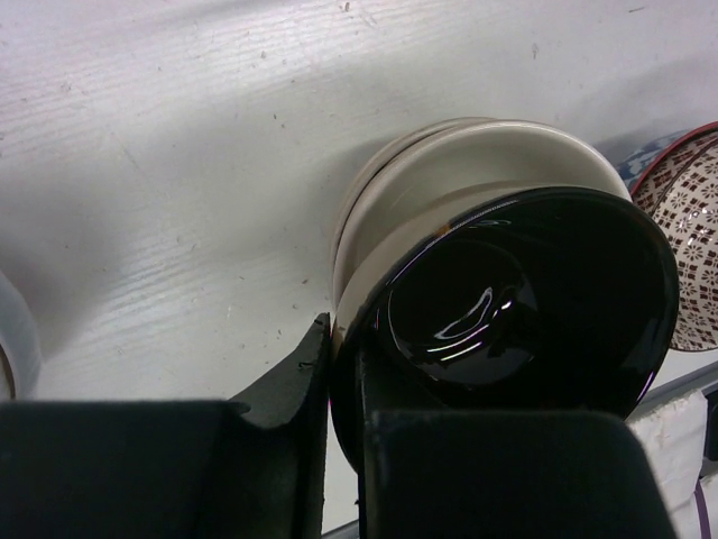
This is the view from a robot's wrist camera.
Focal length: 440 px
* **the spot at [646, 172] distance from viewpoint (inches):** 8.0
* **true distance the spot at [645, 158] to the spot at [646, 172] (inches):** 0.5
* **measured depth of the spot at [645, 158] (inches):** 8.3
* **the spot at [420, 366] z-depth (inches):** 6.8
* **the spot at [113, 298] distance from lens (inches):** 8.4
